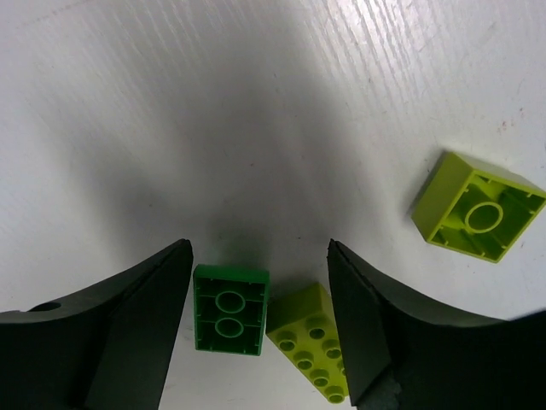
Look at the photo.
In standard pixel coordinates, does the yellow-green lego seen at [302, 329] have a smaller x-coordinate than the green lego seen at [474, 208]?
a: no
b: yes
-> b
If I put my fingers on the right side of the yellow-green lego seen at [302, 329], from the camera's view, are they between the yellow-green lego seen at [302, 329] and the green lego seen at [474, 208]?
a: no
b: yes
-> b
